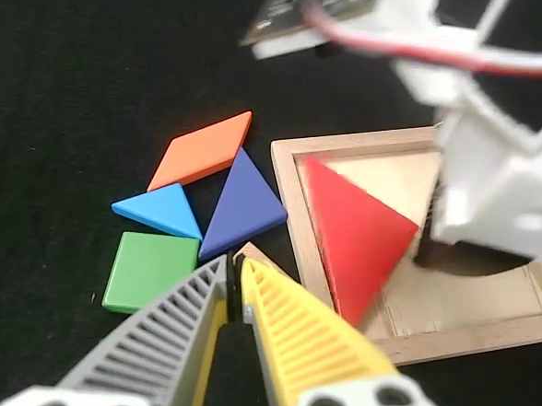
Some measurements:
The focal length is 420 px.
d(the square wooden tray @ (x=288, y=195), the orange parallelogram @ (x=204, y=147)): 5 centimetres
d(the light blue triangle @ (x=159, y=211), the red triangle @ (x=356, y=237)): 9 centimetres
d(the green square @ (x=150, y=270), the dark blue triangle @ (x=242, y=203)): 5 centimetres
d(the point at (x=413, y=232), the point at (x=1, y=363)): 18 centimetres
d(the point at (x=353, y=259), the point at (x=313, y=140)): 7 centimetres
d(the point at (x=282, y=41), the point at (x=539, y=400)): 17 centimetres
